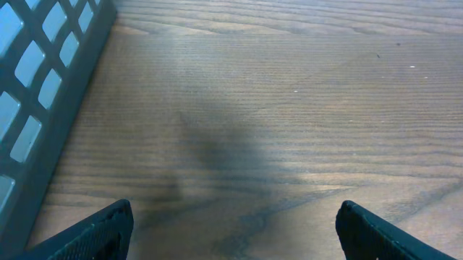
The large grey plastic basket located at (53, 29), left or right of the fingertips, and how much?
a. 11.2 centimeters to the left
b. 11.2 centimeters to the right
a. 11.2 centimeters to the left
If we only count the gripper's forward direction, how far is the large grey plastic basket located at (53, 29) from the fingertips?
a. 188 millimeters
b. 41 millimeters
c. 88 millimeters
c. 88 millimeters
